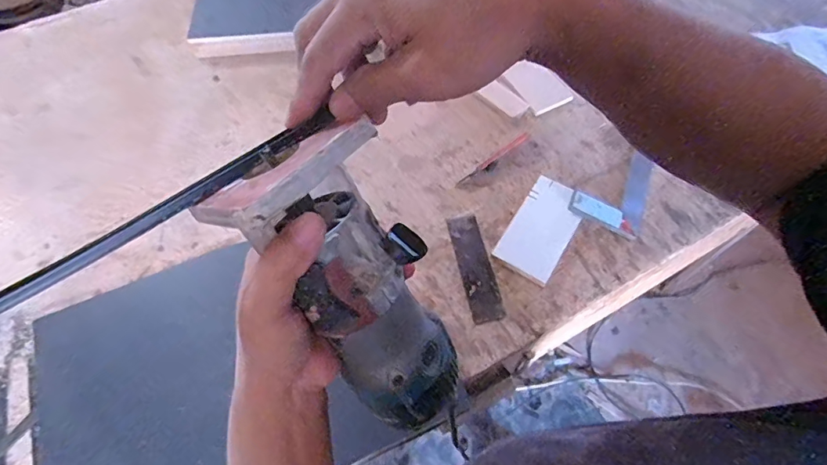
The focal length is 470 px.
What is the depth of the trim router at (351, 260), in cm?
29.9
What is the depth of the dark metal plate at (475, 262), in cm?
78.8
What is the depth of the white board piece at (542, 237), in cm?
81.1
